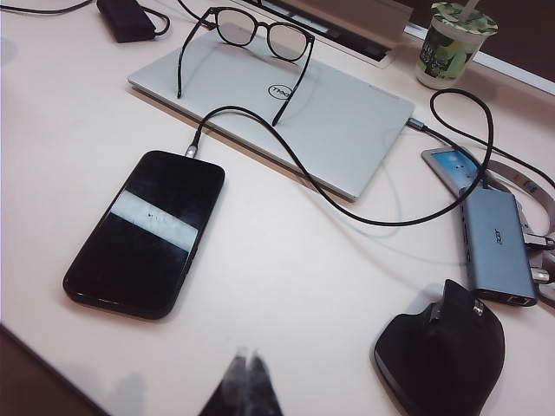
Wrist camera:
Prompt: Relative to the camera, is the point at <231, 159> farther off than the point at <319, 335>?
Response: Yes

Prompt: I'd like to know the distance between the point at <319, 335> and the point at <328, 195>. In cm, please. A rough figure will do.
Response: About 15 cm, straight-line.

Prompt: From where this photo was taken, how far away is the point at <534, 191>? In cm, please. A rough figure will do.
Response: Approximately 45 cm.

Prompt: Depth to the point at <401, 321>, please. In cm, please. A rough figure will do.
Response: 31 cm or so.

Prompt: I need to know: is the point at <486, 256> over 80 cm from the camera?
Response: No

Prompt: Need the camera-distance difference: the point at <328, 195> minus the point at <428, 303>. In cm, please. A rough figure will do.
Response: The point at <328, 195> is farther by 7 cm.

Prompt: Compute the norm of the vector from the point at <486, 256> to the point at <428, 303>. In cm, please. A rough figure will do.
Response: Straight line: 7 cm.

